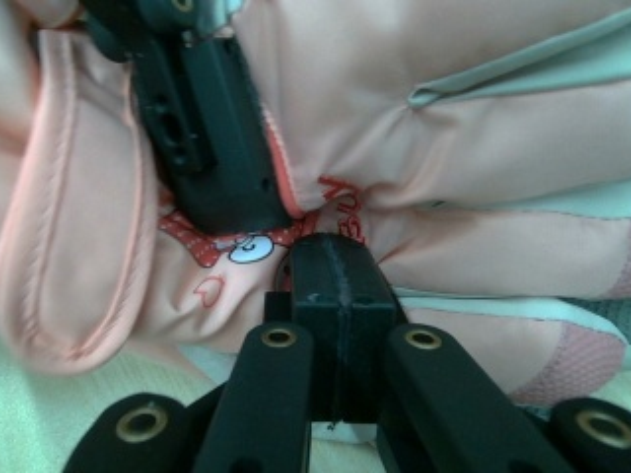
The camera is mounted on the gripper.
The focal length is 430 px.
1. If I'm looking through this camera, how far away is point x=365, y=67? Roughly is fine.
9 cm.
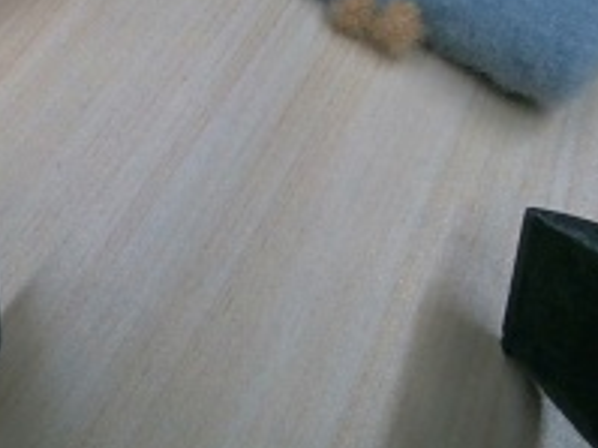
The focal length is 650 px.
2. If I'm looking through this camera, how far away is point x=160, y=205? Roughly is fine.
11 cm.
